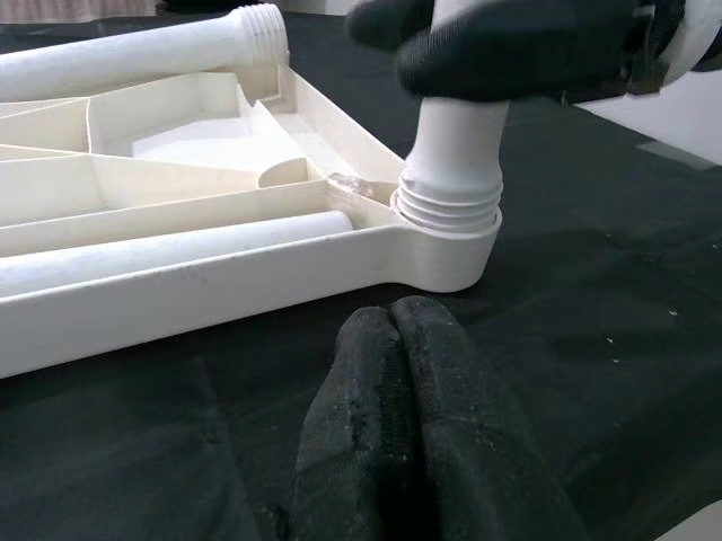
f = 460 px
At what distance from the camera does point (59, 233) appear (meters)? Format: JSON
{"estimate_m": 0.195}

Need depth of point (116, 43) from the camera. In meters, please. Format: JSON
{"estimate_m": 0.354}

Compare the depth of point (415, 188) and point (208, 461); which is closer to the camera? Format: JSON
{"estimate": "point (208, 461)"}

Find the distance between point (85, 185) and the camera. In meters, please. Format: JSON
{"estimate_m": 0.239}

What depth does the camera see point (386, 263) at (meters)? Format: JSON
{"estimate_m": 0.214}

distance from camera to point (88, 61) (meters)? Format: JSON
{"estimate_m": 0.346}

